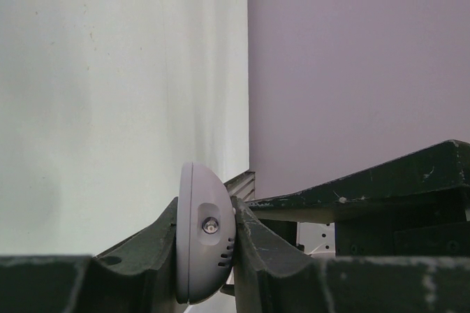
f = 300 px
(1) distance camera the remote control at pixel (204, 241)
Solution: ~3.9 in
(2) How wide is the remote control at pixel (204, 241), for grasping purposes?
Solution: ~0.8 in
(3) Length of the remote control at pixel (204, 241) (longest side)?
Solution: ~1.8 in
